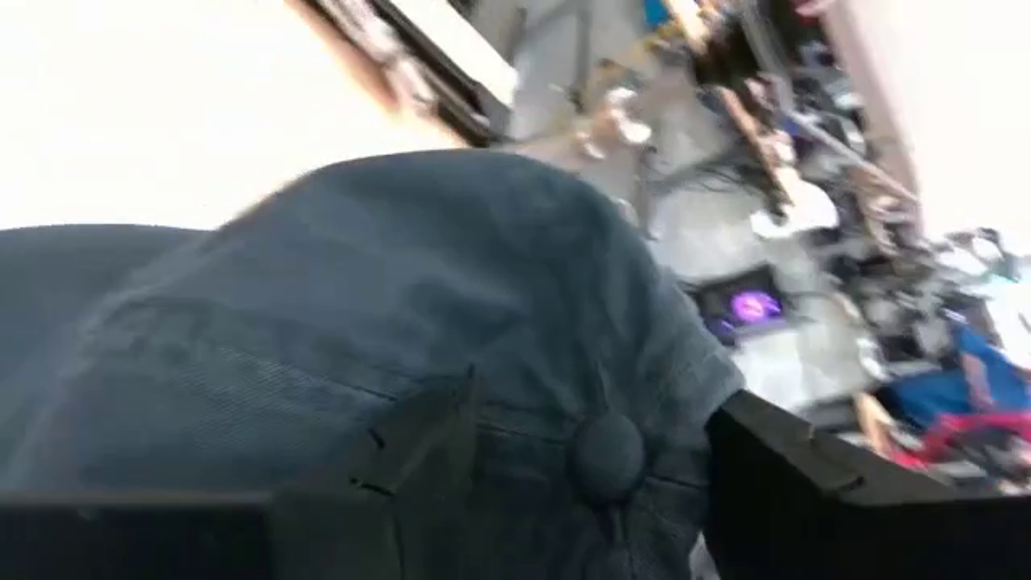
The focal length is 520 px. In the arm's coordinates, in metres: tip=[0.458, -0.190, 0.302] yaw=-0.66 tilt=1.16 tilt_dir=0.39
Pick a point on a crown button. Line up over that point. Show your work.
Crown button: at (609, 451)
Where the gripper would land: (568, 381)
Gap right in the picture ~ -0.010 m, ignoring height (the point only appears right of the landing spot because of the viewpoint)
Gap up in the picture ~ -0.019 m
Picture right, in the arm's axes = (cos(yaw), sin(yaw)) = (cos(-0.66), sin(-0.66)) = (0.790, -0.613)
Picture up, in the arm's axes = (-sin(yaw), cos(yaw)) = (0.613, 0.790)
Move = gap right * picture right + gap up * picture up = -0.010 * (0.790, -0.613) + (-0.019) * (0.613, 0.790) = (-0.020, -0.009) m
New position = tip + move = (0.458, -0.190) + (-0.020, -0.009) = (0.438, -0.199) m
Distance to move = sqrt((-0.020)**2 + (-0.009)**2) = 0.022 m
Already lined up (within 0.02 m)? 0.022 >= 0.02, so no
